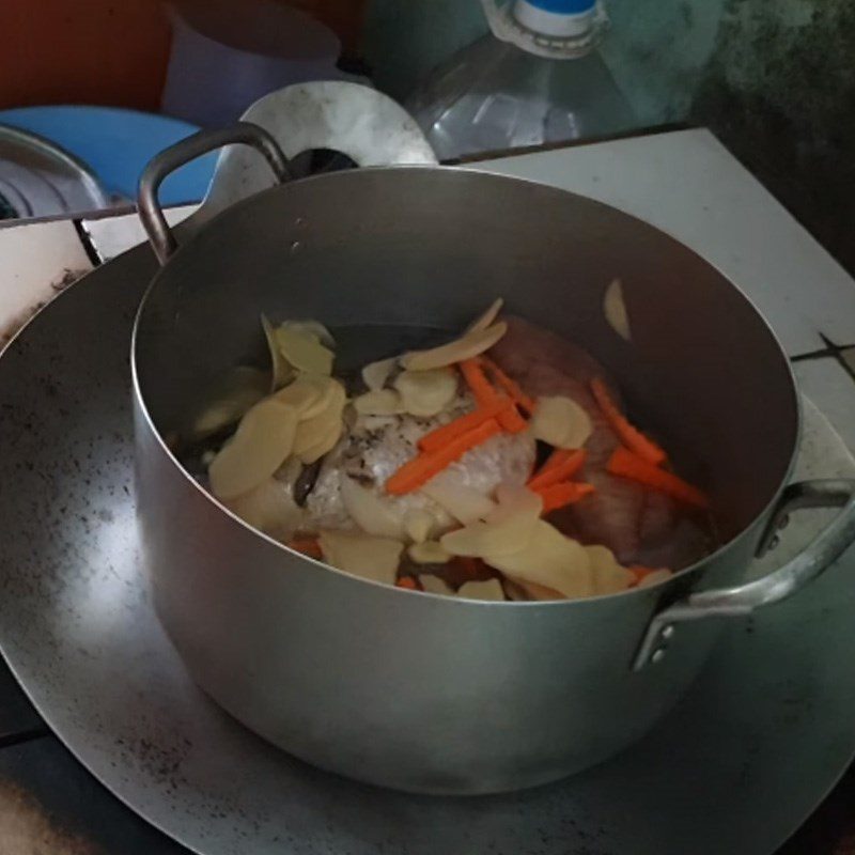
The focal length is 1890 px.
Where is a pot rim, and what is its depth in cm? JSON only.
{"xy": [440, 596], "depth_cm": 63.3}
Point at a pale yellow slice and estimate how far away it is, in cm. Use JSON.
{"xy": [254, 449], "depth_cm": 80.9}
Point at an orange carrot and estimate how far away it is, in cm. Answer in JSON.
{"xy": [437, 460], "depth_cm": 82.6}
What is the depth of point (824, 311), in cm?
100.4
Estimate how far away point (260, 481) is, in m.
0.796
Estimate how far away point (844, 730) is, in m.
0.773
